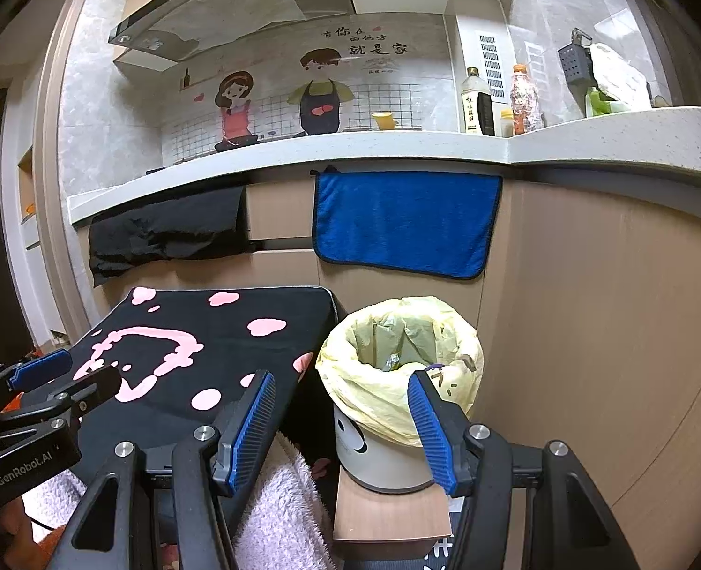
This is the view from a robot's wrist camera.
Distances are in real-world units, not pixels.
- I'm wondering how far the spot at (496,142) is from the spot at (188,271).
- ~78.6 cm
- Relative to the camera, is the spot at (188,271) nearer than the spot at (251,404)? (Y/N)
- N
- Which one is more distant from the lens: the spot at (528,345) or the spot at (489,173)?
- The spot at (489,173)
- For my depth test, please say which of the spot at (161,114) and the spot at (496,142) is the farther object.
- The spot at (161,114)
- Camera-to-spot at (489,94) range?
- ~60.4 cm
